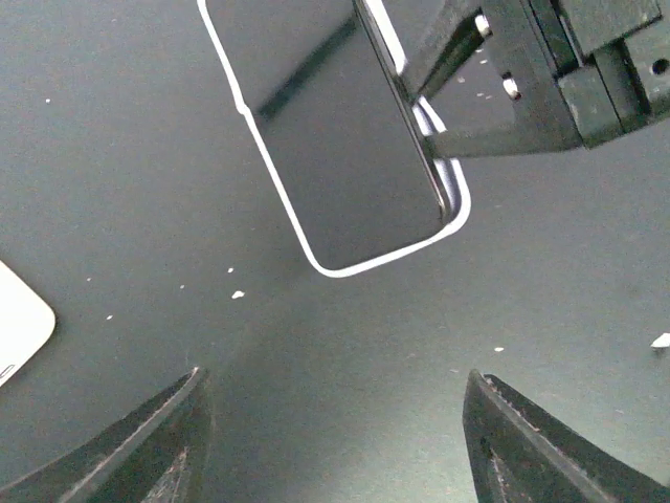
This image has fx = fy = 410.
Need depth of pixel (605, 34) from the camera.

About 9.7 cm from the camera.

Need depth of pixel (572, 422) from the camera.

About 22.1 cm from the camera.

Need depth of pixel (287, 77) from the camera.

About 18.1 cm from the camera.

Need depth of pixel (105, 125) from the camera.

About 32.0 cm from the camera.

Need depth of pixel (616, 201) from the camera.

About 28.2 cm from the camera.

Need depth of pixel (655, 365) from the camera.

About 23.4 cm from the camera.

